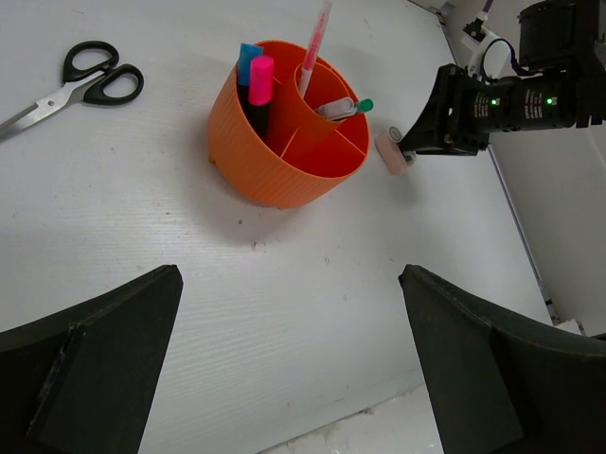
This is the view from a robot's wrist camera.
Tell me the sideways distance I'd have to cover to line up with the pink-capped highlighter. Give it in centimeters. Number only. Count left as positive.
+2.8
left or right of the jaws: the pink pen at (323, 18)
right
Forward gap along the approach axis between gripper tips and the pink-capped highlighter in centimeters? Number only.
20.3
